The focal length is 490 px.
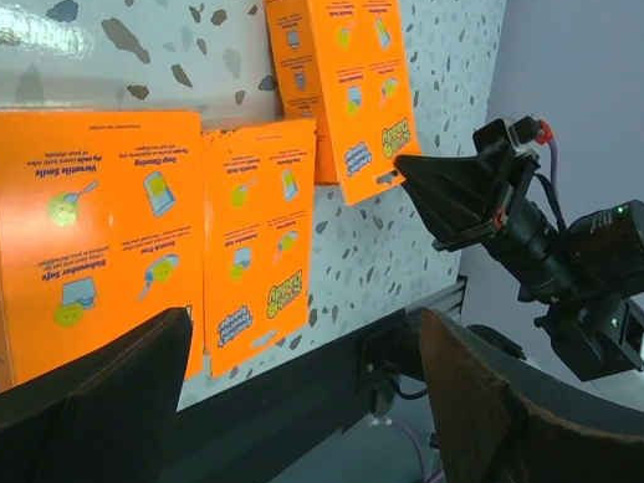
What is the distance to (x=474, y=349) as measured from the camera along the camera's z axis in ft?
0.35

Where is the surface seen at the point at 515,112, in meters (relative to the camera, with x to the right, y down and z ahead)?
(0.326, -0.218, 0.806)

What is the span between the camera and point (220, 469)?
1.258 feet

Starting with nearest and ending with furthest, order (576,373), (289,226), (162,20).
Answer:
(162,20), (289,226), (576,373)

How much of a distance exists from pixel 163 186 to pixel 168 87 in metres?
0.07

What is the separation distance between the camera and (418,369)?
1.921 ft

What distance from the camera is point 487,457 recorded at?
88 millimetres

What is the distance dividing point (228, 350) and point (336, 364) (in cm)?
23.5

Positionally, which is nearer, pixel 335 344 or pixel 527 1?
pixel 335 344

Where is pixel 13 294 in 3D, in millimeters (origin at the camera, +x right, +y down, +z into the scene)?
(-120, 21, 189)

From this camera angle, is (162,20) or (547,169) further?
(547,169)

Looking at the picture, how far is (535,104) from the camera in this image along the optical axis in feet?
2.59

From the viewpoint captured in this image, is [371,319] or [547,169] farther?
[547,169]

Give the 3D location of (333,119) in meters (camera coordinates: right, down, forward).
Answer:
(0.008, -0.083, 0.328)

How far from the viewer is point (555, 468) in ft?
0.20

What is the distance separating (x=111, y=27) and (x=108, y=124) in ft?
0.23

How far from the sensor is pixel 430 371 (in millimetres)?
133

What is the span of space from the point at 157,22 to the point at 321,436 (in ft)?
1.39

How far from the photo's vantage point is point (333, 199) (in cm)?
45.3

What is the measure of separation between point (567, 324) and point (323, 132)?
275 mm

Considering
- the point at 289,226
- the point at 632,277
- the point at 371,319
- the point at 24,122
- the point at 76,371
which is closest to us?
the point at 76,371

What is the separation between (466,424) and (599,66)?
812mm

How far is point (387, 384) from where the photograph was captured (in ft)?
2.08
